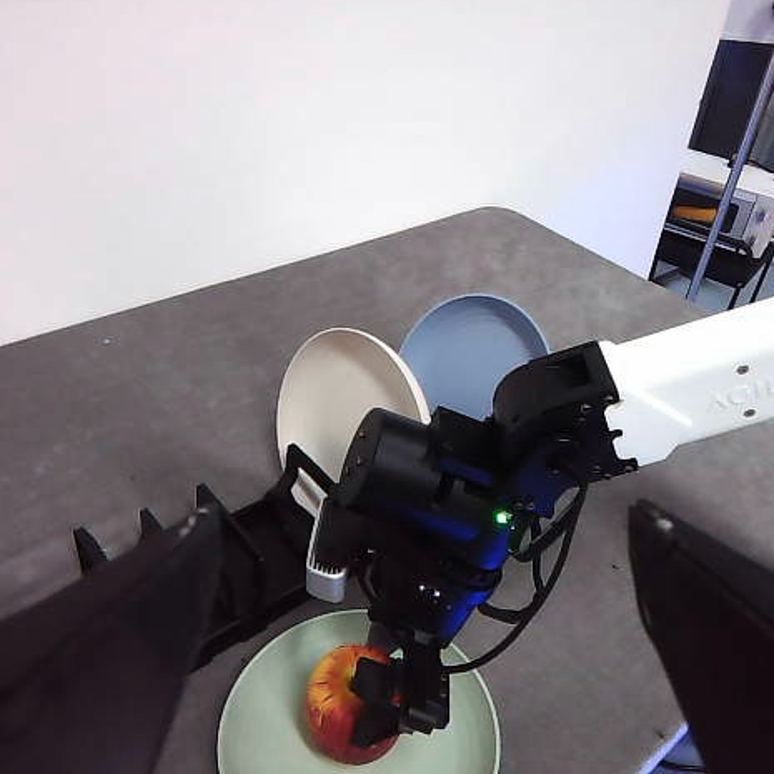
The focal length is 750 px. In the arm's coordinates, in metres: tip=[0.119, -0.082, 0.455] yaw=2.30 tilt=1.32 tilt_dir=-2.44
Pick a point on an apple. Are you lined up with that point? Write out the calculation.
Apple: at (342, 701)
Where the gripper would land if lowered straight down: below the image
Offset right in the image: about -0.016 m
Offset up in the image: about 0.201 m
Image right, in the arm's axes = (cos(yaw), sin(yaw)) = (cos(2.30), sin(2.30)) = (-0.666, 0.746)
Image up, in the arm's axes = (-sin(yaw), cos(yaw)) = (-0.746, -0.666)
Move = offset right * image right + offset up * image up = -0.016 * (-0.666, 0.746) + 0.201 * (-0.746, -0.666) = (-0.139, -0.146) m
New position = tip + move = (0.119, -0.082) + (-0.139, -0.146) = (-0.020, -0.228) m
Length of the move = sqrt((-0.139)^2 + (-0.146)^2) = 0.202 m
Lined up (within 0.02 m)? 0.202 >= 0.02, so no
